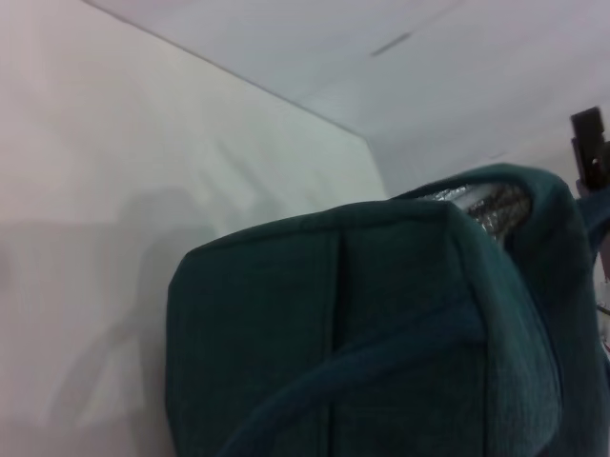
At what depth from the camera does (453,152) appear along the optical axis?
1082 mm

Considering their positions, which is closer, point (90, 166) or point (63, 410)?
point (63, 410)

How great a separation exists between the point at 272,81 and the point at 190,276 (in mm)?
338

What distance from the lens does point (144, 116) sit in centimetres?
40.3

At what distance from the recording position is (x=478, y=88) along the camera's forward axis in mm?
792

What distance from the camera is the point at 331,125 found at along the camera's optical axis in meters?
0.74

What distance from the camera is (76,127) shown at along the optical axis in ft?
1.12

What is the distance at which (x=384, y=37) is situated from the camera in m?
0.57

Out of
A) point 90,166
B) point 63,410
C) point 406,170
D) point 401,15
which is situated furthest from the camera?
point 406,170

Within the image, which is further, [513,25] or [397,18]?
[513,25]

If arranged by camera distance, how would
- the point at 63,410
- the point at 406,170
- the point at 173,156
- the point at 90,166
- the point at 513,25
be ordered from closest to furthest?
the point at 63,410
the point at 90,166
the point at 173,156
the point at 513,25
the point at 406,170

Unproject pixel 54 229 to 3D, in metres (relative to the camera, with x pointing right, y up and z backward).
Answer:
(-0.124, 0.001, -0.298)

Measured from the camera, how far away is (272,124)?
1.917 feet

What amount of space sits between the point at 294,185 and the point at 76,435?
0.36 meters

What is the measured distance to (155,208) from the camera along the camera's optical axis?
0.38 meters

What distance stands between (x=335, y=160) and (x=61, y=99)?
407 millimetres

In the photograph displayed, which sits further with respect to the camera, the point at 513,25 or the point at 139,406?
the point at 513,25

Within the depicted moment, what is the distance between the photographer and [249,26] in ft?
1.57

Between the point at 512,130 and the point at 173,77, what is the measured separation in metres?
0.78

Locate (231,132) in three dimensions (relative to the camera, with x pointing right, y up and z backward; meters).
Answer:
(-0.059, 0.086, -0.504)

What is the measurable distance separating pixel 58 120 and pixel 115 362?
141 millimetres

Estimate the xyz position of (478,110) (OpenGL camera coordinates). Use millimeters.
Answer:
(272, 183, -886)

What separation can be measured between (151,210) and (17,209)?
0.10 meters
